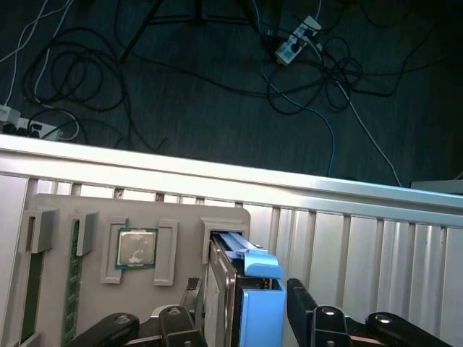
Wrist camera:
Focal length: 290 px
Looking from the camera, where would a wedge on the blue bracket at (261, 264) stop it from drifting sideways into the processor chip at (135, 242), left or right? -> left
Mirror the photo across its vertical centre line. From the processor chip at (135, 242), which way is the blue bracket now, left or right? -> left
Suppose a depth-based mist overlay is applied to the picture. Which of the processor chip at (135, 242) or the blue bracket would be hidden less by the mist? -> the blue bracket
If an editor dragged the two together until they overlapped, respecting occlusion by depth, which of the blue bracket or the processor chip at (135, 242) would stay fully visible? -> the blue bracket
